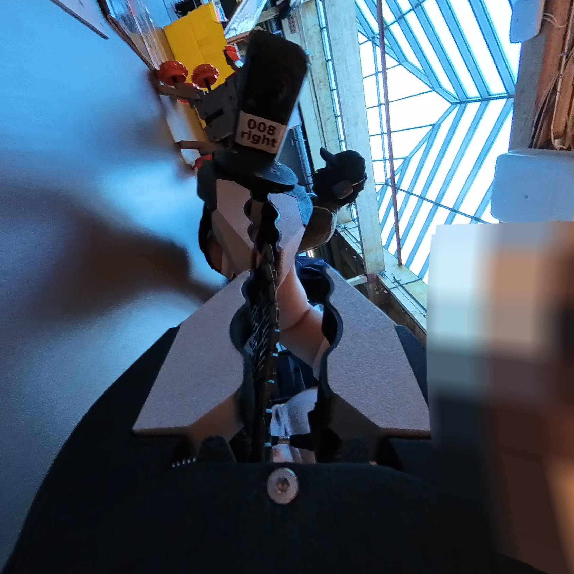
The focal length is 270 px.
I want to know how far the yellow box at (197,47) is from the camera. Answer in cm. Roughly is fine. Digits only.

52

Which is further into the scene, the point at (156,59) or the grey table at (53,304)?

point at (156,59)

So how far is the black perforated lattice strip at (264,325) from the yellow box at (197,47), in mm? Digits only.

627

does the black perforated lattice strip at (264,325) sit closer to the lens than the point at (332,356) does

no

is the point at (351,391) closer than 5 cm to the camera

no

